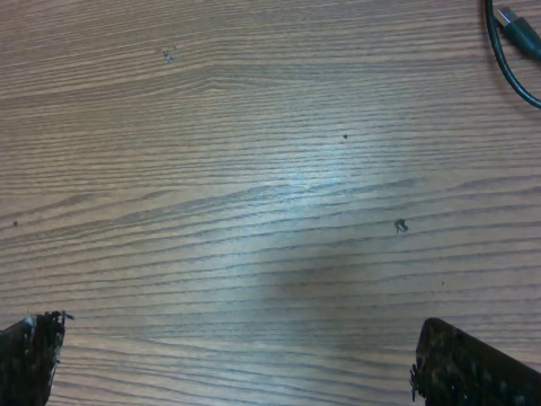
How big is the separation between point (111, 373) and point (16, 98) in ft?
0.85

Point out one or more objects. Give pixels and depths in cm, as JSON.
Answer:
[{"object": "wooden table", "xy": [223, 169], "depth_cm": 29.0}]

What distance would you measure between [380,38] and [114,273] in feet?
0.92

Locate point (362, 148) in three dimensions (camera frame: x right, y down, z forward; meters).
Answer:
(0.068, -0.041, 0.279)

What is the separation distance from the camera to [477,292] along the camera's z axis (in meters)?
0.26

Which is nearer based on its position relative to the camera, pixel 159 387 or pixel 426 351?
pixel 426 351

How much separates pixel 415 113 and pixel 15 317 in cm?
37.1

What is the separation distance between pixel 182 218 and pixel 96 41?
17.8 centimetres

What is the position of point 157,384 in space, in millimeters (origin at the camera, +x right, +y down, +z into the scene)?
(-91, 144, 285)

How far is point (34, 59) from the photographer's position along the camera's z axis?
31.8 cm

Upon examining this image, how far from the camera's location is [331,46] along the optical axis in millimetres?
287

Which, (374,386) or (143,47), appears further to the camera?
(143,47)

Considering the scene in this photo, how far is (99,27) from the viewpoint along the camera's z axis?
1.023ft

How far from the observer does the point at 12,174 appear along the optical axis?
31.2cm

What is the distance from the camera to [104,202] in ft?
0.98

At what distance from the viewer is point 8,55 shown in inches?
12.65

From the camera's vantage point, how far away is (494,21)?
0.27 m

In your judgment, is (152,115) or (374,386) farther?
(152,115)
